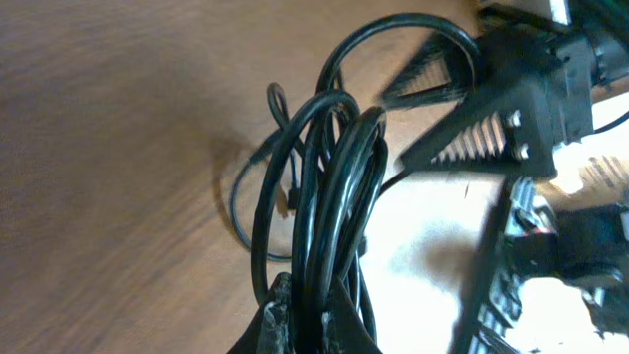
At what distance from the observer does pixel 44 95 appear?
24.3 centimetres

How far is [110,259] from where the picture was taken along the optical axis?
0.235m

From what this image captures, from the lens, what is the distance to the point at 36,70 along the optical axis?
0.245 m

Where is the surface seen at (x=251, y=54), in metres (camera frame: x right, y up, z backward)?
(-0.071, 0.137, -0.360)

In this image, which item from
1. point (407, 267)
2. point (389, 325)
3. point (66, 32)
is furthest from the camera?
point (407, 267)

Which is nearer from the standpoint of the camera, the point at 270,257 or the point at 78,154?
the point at 78,154

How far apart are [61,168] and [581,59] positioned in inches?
13.04

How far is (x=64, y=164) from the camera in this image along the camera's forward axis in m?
0.237

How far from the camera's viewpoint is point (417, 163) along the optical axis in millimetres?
188

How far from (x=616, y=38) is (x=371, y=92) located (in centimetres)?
29.4

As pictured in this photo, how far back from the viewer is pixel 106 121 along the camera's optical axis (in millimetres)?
261

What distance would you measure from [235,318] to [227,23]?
0.990ft

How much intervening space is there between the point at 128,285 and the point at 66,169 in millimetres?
98

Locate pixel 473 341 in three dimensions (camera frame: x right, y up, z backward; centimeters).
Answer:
(19.5, -20.2, -39.3)

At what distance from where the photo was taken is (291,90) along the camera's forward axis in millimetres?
376

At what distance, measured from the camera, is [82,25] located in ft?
0.893

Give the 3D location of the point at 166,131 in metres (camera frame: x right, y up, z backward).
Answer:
(-0.131, 0.040, -0.284)

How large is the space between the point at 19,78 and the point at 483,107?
0.315m

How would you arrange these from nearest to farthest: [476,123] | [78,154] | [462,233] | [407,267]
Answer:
1. [476,123]
2. [78,154]
3. [407,267]
4. [462,233]

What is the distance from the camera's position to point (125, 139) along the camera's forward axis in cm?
26.4

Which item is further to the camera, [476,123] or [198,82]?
[198,82]

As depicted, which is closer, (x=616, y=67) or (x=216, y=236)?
(x=616, y=67)

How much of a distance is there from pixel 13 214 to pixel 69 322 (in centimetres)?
8.1
